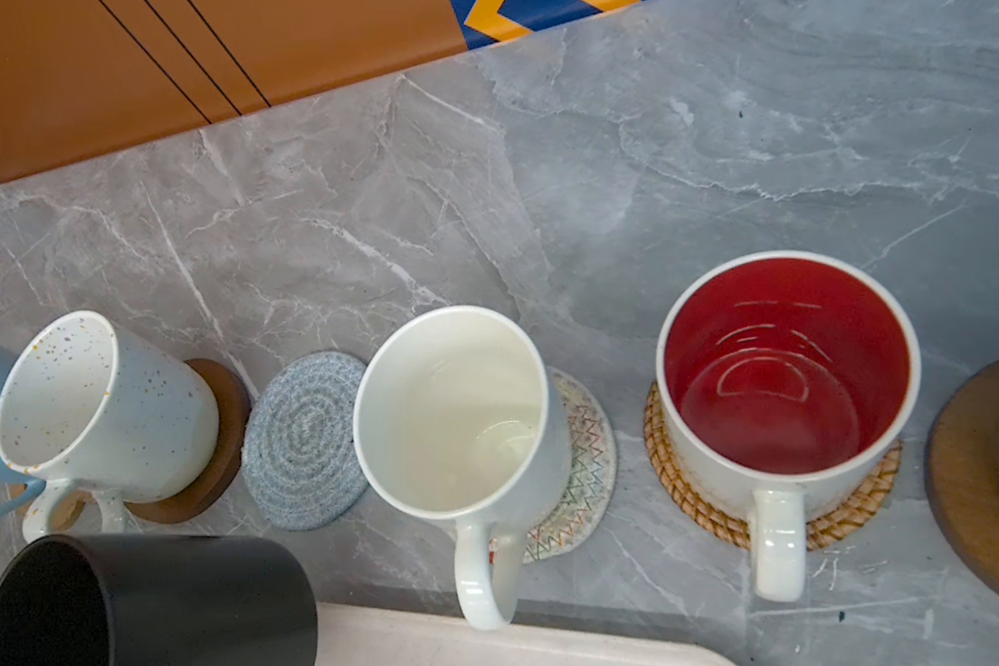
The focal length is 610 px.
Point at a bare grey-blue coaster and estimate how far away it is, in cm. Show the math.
Location: (304, 439)
Edges: (303, 357), (305, 531)
Span in the image = √((305 − 303)² + (531 − 357)²) = 174 px
True span ≈ 10.8 cm
Depth = focal length × true span ÷ span in the image = 610 × 10.8 ÷ 174 = 37.9 cm
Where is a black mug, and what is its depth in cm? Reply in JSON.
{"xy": [179, 626], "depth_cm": 21.4}
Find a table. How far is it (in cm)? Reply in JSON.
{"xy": [820, 118], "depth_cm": 34.6}
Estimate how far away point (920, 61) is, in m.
0.337
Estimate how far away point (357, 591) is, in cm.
34.1
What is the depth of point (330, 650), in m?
0.330
